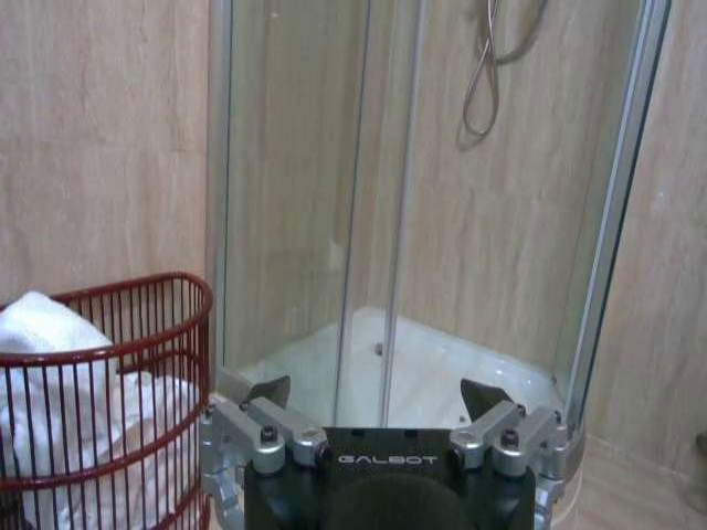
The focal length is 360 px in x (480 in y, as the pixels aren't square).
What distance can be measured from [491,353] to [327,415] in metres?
0.79

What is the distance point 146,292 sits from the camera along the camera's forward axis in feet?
2.55

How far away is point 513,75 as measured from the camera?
4.191 feet

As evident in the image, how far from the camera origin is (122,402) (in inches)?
21.86

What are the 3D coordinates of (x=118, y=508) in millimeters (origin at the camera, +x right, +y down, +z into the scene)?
(-404, 296, 593)

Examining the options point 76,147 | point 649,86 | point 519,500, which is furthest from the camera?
point 649,86

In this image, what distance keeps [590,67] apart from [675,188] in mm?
381

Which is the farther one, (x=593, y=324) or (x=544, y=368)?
(x=544, y=368)

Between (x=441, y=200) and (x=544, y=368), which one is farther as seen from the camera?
(x=441, y=200)

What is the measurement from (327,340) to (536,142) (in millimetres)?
951

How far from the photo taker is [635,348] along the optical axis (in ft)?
3.76

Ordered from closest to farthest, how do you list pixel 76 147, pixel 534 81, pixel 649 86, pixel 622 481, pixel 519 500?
1. pixel 519 500
2. pixel 76 147
3. pixel 649 86
4. pixel 622 481
5. pixel 534 81

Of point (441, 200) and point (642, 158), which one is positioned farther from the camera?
point (441, 200)

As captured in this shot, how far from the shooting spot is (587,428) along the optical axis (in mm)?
1207

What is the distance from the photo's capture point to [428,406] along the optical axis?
1.09 m

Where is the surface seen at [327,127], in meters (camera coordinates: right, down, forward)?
(-0.067, -0.218, 0.724)

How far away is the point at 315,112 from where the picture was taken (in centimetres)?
73.5

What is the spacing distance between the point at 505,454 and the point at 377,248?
593mm

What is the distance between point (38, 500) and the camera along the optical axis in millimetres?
533

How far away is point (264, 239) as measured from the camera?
32.76 inches

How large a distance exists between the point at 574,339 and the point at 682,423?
0.53 meters

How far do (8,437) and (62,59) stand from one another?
461mm

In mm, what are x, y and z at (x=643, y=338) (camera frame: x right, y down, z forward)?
(895, 159, 1136)
